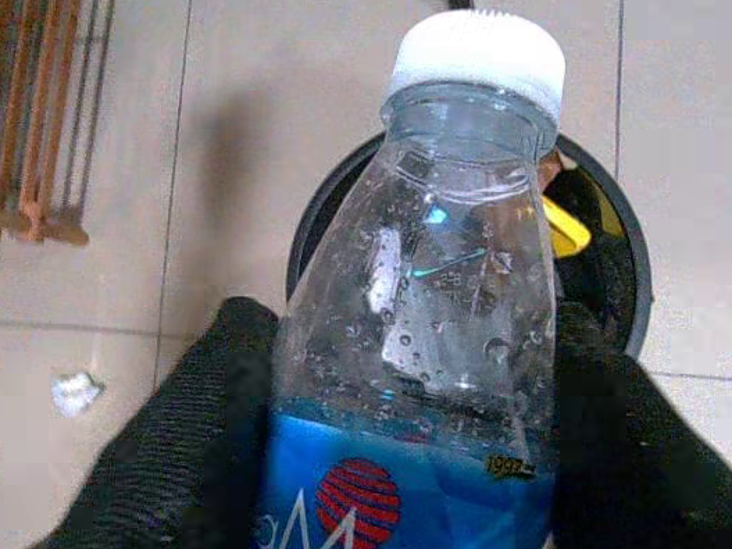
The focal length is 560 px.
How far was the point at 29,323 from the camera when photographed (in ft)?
2.472

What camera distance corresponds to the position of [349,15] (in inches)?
26.19

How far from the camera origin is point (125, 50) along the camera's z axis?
73.8 cm

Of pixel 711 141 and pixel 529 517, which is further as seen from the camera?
pixel 711 141

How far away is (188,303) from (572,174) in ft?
1.617

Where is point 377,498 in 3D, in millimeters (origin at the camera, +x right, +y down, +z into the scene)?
(1, 26, 64)

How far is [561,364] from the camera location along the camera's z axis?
81 mm

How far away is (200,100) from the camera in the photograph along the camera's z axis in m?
0.709

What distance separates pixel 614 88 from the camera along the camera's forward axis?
1.911 ft

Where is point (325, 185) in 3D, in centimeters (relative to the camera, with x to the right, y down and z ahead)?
(-2.9, -6.4, 40.6)

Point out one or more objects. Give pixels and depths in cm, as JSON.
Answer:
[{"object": "round black rubbish bin", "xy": [603, 252], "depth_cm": 39.4}]

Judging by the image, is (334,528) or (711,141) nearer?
(334,528)

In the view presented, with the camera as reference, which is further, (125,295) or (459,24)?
(125,295)

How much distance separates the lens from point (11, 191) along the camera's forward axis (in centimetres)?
73.4

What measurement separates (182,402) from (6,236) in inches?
33.75

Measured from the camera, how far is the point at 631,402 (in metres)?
0.068

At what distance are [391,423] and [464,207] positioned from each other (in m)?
0.032

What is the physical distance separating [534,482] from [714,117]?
2.017 feet
